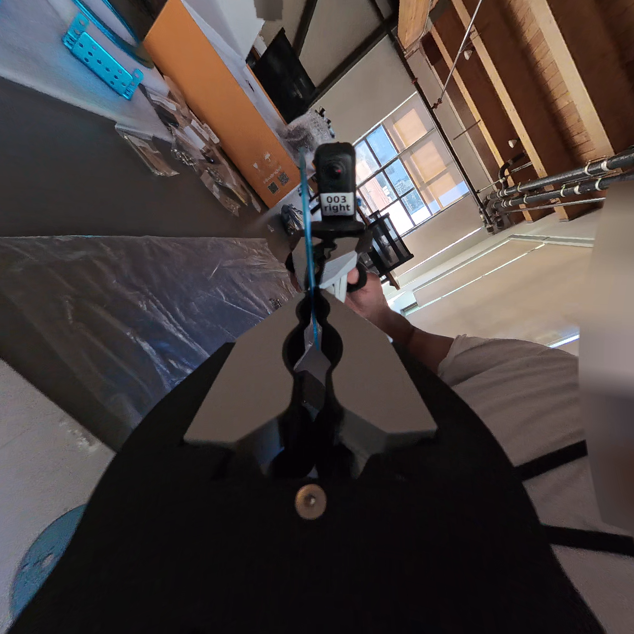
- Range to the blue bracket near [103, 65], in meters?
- Approximately 0.255 m
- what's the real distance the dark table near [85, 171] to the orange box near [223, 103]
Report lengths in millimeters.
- Approximately 317 mm
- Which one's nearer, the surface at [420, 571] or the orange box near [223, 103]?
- The surface at [420, 571]
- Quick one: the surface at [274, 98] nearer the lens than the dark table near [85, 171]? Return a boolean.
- False
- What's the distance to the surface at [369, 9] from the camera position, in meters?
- Approximately 4.959 m
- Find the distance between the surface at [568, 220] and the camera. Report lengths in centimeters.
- Approximately 394.1 cm
